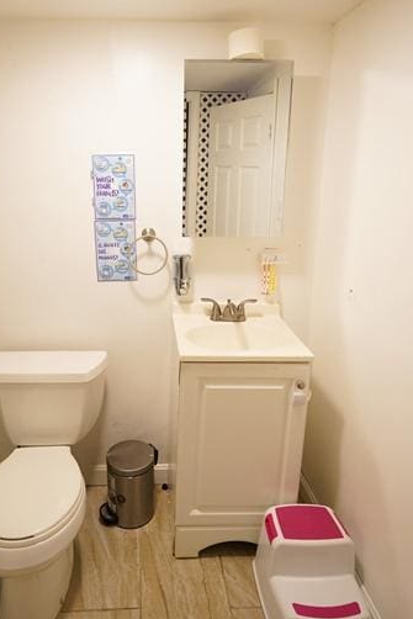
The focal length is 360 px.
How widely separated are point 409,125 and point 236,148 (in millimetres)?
662

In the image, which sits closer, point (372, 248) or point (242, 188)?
point (372, 248)

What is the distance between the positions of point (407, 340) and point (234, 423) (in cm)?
66

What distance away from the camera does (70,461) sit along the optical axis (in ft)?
4.87

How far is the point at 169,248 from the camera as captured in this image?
63.9 inches

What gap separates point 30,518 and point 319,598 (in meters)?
0.97

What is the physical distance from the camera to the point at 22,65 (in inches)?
50.7

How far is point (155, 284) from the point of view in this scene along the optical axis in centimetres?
167

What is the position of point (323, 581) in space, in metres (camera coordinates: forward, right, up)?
(1.45, 0.37, -0.88)

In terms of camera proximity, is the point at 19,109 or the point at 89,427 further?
the point at 89,427

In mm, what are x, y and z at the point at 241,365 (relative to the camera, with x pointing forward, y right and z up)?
(1385, 113, -185)

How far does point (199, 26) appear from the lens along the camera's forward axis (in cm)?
133

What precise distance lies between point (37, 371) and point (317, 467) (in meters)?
1.30

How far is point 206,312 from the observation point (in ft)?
5.67

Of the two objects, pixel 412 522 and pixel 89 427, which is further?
pixel 89 427

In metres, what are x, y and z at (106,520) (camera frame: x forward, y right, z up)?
(1.73, -0.45, -0.90)

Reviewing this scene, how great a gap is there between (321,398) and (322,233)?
0.73 meters

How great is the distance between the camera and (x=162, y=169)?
1.50 metres

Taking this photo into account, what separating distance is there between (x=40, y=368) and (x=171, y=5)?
152 cm

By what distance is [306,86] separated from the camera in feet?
4.86

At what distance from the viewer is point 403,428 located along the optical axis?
1.24m
